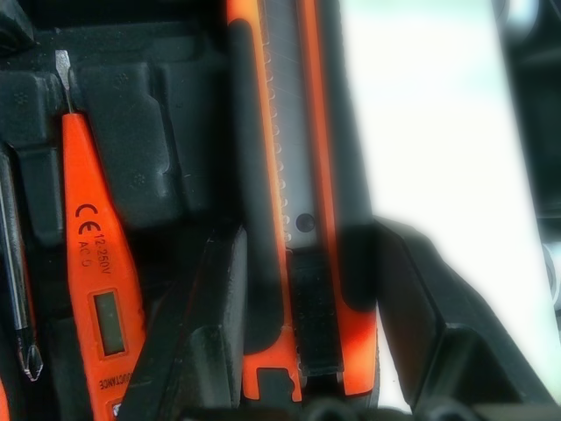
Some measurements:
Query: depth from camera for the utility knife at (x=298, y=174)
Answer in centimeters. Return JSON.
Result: {"value_cm": 9.8}
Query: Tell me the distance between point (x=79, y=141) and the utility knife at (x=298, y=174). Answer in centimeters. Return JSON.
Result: {"value_cm": 6.2}
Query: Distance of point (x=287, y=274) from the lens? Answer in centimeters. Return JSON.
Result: {"value_cm": 9.5}
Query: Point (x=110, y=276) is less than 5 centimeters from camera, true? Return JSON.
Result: {"value": false}
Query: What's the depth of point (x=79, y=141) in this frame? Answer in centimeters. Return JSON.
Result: {"value_cm": 9.5}
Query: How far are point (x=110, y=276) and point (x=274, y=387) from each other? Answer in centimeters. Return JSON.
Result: {"value_cm": 5.4}
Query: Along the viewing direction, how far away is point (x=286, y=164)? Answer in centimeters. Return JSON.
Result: {"value_cm": 9.9}
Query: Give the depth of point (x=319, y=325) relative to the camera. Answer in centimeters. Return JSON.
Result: {"value_cm": 9.4}
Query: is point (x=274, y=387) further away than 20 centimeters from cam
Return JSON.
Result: {"value": false}
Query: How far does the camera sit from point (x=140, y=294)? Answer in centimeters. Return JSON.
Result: {"value_cm": 9.8}
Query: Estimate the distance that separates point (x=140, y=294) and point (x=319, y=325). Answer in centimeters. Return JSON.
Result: {"value_cm": 5.1}
